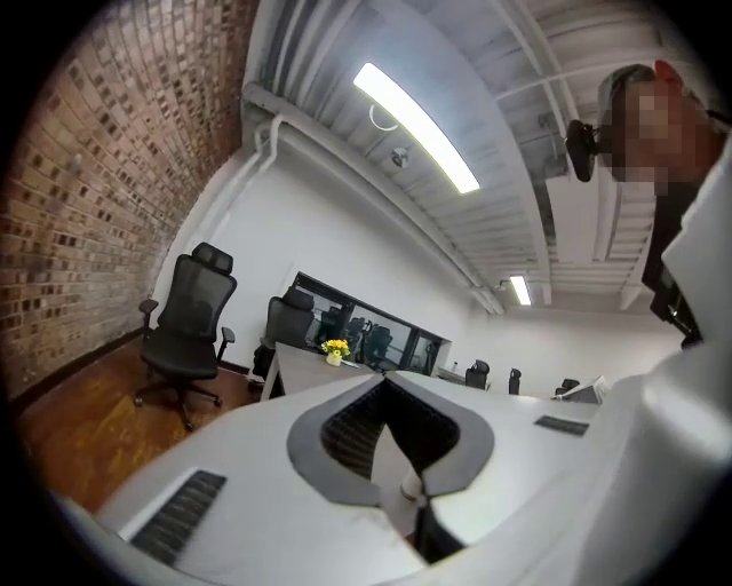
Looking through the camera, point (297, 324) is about 5.3 feet away.
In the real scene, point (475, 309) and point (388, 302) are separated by 9.4 feet, point to point.
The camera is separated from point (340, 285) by 7.1 feet.
